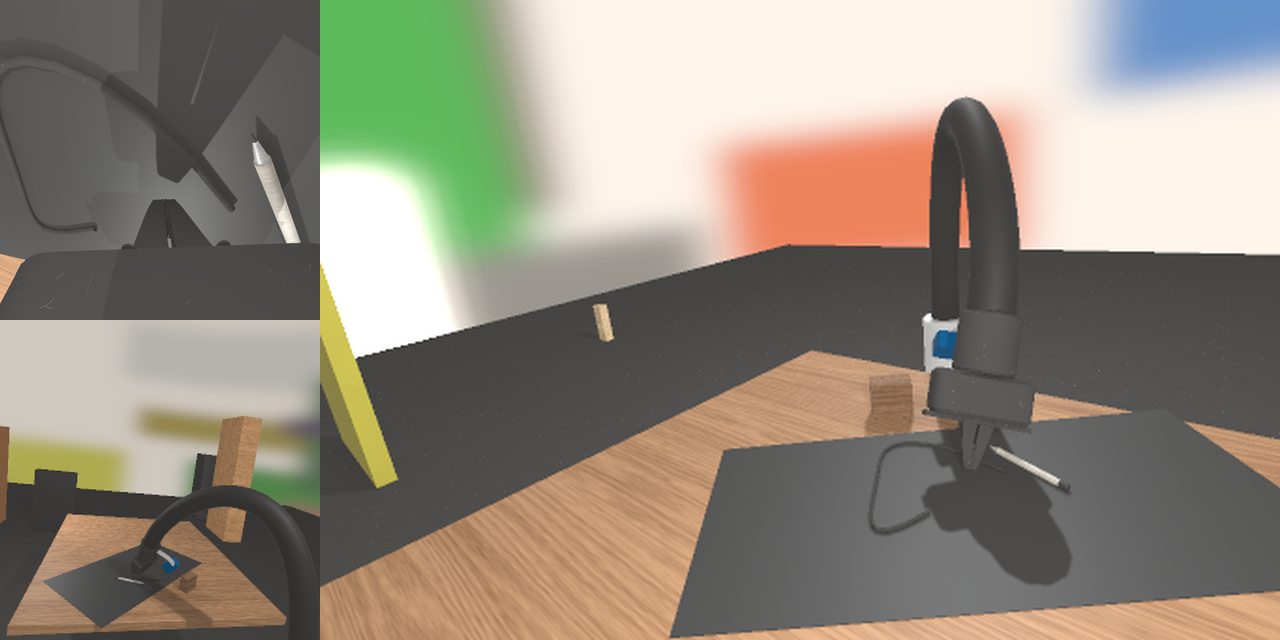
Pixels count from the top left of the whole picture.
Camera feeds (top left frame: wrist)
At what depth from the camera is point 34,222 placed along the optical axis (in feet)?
0.718

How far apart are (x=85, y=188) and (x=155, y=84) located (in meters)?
0.096

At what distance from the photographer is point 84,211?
19.5 centimetres

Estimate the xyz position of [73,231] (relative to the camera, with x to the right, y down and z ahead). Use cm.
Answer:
(-7.3, 6.0, 21.7)

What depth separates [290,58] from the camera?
0.290 ft

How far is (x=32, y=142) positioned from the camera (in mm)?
148

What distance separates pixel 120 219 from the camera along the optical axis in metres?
0.192

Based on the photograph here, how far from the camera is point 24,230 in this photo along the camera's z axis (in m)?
0.248

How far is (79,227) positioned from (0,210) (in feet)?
0.247

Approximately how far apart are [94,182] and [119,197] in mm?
20

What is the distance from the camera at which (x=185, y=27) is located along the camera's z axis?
0.288 ft

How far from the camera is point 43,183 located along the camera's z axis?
0.586 feet

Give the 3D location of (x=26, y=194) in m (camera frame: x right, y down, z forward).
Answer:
(-0.102, 0.026, 0.195)

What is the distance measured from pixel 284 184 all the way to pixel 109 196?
0.341 feet

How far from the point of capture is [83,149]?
0.144 meters

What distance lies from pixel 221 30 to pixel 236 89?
23mm

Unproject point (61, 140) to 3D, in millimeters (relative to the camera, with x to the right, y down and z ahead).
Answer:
(-54, -10, 142)
